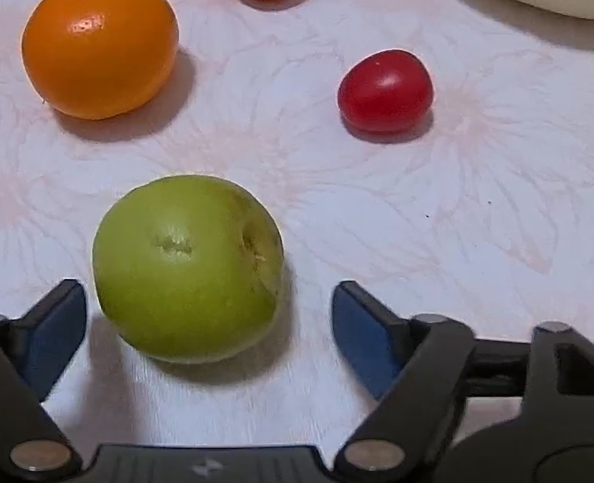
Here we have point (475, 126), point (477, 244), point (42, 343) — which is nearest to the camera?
point (42, 343)

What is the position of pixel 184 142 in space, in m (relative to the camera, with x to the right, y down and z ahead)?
(-0.042, -0.037, 0.208)

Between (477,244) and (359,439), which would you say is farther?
(477,244)

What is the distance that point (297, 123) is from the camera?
0.213m

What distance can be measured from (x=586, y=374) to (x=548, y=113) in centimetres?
16.5

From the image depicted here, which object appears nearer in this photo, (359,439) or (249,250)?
(359,439)

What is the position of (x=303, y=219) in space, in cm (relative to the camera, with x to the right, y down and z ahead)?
(0.2, -0.8, 19.4)

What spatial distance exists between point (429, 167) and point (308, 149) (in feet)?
0.150

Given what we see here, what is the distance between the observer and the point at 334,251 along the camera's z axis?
189mm

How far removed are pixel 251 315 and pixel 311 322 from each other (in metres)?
0.040

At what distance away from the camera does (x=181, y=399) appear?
0.542 feet

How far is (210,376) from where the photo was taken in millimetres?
169

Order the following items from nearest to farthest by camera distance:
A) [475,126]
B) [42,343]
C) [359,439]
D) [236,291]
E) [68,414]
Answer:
[359,439] < [42,343] < [236,291] < [68,414] < [475,126]

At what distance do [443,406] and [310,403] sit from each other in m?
0.096

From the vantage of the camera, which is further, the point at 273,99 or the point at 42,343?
the point at 273,99

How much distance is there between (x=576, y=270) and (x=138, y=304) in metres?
0.148

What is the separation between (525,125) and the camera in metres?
0.215

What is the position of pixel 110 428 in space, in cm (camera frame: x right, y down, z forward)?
(-5.4, 5.8, 16.0)

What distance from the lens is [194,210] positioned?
0.459 feet

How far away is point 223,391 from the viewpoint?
0.167 m

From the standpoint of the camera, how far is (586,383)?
82 mm

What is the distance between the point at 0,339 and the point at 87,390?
75 mm

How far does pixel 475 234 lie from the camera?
193 millimetres
